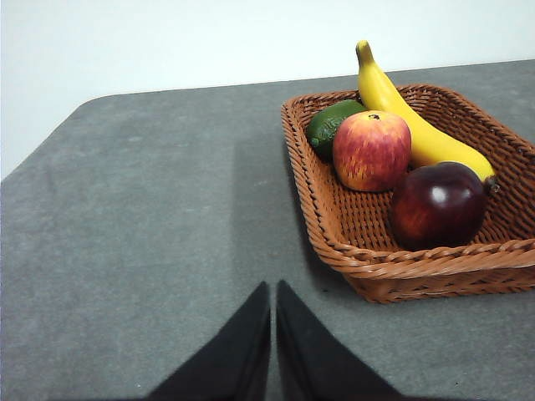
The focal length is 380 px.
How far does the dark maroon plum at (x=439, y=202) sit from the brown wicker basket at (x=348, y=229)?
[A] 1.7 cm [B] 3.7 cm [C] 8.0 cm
C
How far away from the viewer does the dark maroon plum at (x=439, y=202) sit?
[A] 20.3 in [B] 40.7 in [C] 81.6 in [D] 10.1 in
D
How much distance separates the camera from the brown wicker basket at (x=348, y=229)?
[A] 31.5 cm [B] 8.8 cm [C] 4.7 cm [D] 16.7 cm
A
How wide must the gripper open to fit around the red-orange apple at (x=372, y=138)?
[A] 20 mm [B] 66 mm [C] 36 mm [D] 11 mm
B
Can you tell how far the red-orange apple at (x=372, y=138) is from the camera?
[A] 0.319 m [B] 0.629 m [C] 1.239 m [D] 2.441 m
A
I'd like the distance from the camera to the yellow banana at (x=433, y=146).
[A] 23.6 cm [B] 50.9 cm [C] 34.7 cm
C
